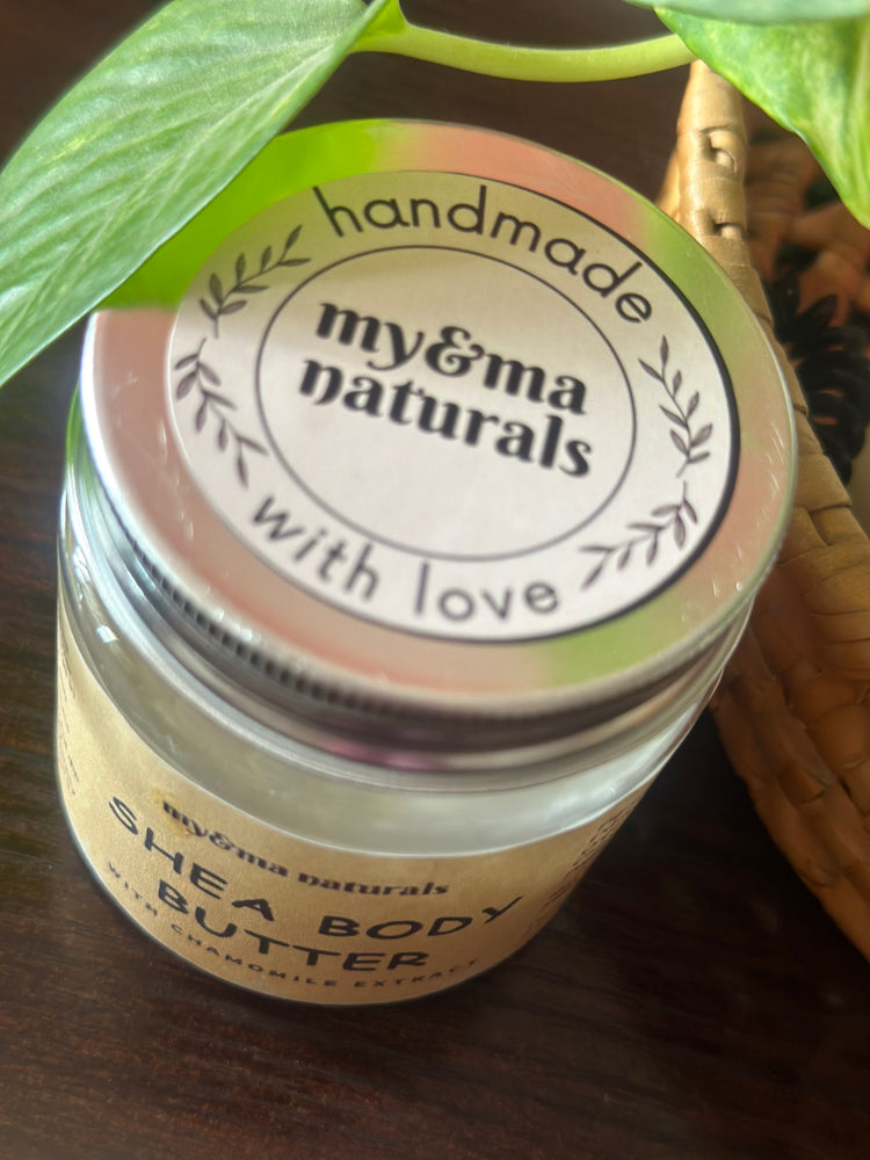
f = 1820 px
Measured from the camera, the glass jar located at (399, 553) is 17.7 cm away.
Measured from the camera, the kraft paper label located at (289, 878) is 20.0 cm away.
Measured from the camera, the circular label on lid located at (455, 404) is 18.6 cm away.
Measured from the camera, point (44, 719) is 25.7 cm away.
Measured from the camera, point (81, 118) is 20.1 cm away.
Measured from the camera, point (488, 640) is 17.5 cm away.
